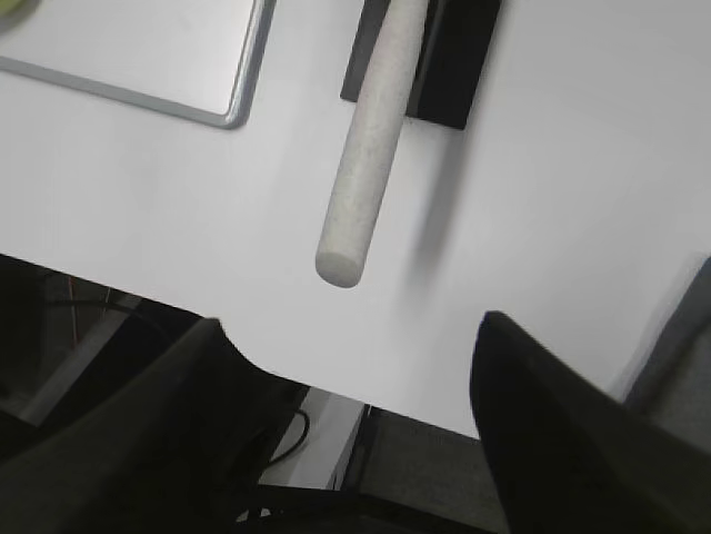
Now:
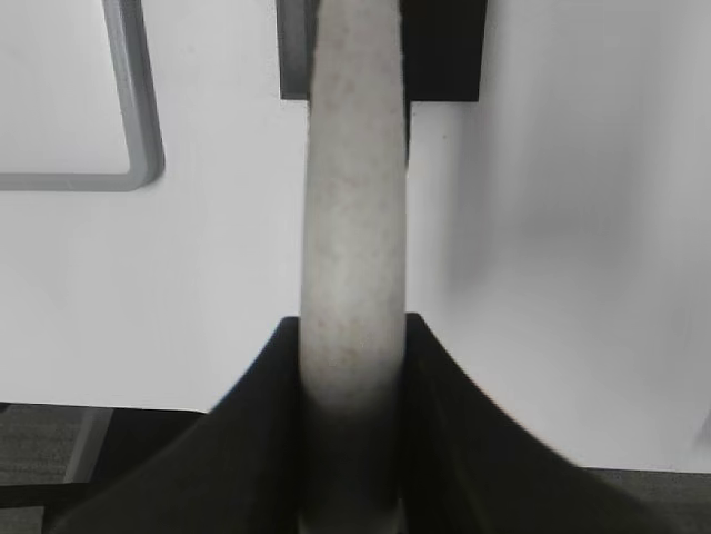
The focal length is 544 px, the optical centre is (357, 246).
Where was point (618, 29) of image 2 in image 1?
[557, 110]
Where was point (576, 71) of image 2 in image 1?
[527, 130]
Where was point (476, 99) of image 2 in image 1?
[462, 128]
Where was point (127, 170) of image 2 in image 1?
[223, 113]
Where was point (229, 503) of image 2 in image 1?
on the gripper
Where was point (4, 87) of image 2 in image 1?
[167, 40]
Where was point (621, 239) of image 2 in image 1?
[538, 254]
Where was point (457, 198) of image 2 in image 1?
[435, 195]
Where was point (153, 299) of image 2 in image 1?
[201, 214]
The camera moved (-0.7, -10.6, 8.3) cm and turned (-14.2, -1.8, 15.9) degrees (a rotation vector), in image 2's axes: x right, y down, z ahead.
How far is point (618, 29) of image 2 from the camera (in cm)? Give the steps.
Match in image 1: (557, 110)
Lens distortion: small
Corrected for the turn = (557, 110) rotated by (14.2, 1.8, -15.9) degrees = (530, -109)
Disparity in y = -109 − 29 = -138 px
Pixels from centre = -109 − 246 = -355 px
Depth = (focal length × move down − pixels from centre × move ahead) / disparity = (544 × (-10.6) − (-355) × 8.3) / (-138) = (-5766.4 − (-2946.5)) / (-138) = -2819.9 / (-138) = 20.4 cm
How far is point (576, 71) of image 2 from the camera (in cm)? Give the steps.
Match in image 1: (527, 130)
Lens distortion: small
Corrected for the turn = (527, 130) rotated by (14.2, 1.8, -15.9) degrees = (501, -74)
Disparity in y = -74 − 71 = -145 px
Pixels from centre = -74 − 246 = -320 px
Depth = (focal length × move down − pixels from centre × move ahead) / disparity = (544 × (-10.6) − (-320) × 8.3) / (-145) = (-5766.4 − (-2656)) / (-145) = -3110.4 / (-145) = 21.5 cm
